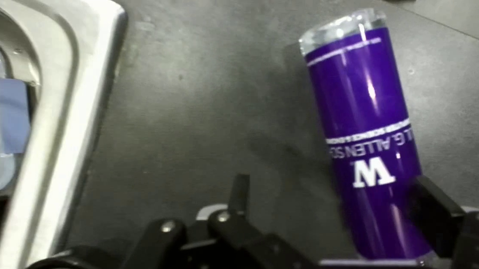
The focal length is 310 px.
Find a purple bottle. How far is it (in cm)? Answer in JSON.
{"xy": [365, 107], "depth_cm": 16.0}
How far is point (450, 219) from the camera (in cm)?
12.7
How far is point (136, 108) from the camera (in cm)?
21.3
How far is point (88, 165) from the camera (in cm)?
22.0
